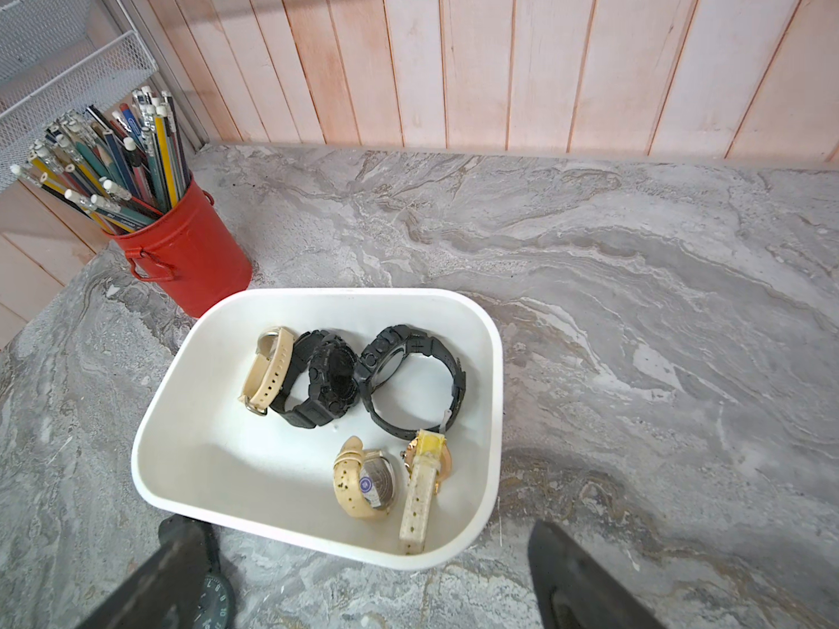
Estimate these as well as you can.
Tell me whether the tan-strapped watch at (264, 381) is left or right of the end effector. left
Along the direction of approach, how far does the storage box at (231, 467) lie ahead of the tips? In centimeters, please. 16.2
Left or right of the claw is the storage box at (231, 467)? left
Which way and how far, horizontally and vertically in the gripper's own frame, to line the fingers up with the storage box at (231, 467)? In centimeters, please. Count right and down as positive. (-11.5, 13.9)
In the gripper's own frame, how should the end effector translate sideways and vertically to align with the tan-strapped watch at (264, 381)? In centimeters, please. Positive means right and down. (-8.5, 7.6)
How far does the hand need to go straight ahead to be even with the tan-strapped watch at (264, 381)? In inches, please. 7.2
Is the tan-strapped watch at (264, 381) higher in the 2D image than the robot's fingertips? yes
